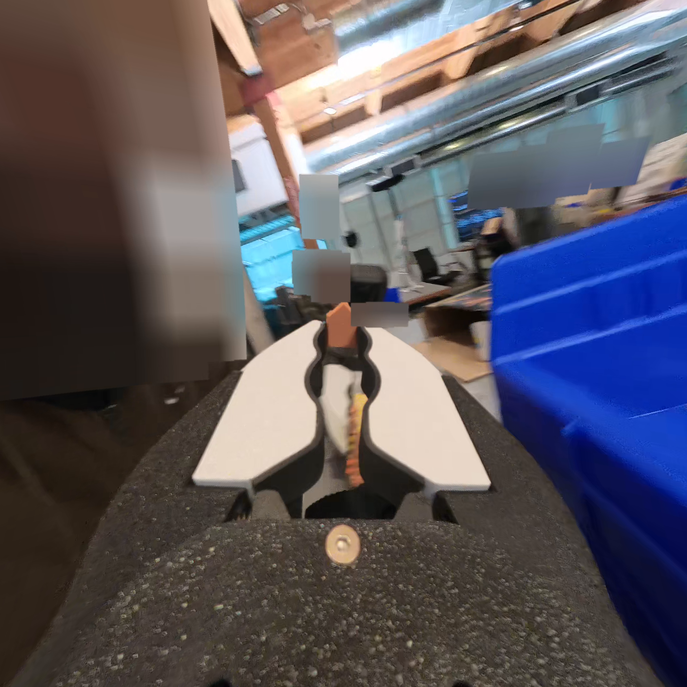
I'd like to know how much farther pixel (x=664, y=171) is than pixel (x=566, y=483) from where the camera is.
A. 0.98 m
B. 1.90 m
C. 3.68 m
D. 7.12 m
B
Determine whether pixel (x=291, y=12) or pixel (x=674, y=206) is closer to the camera.
A. pixel (x=291, y=12)
B. pixel (x=674, y=206)
B
Tell me how far into the scene pixel (x=351, y=53) sits, measured from the camera.
A. 3.89 m
B. 2.21 m
B
what's the real distance pixel (x=674, y=206) to pixel (x=492, y=92)
A. 5.69 m
B. 2.65 m
C. 0.57 m
D. 1.23 m
A
Estimate the distance from the camera to pixel (x=644, y=364).
A. 0.08 m
B. 0.05 m
C. 0.15 m
C
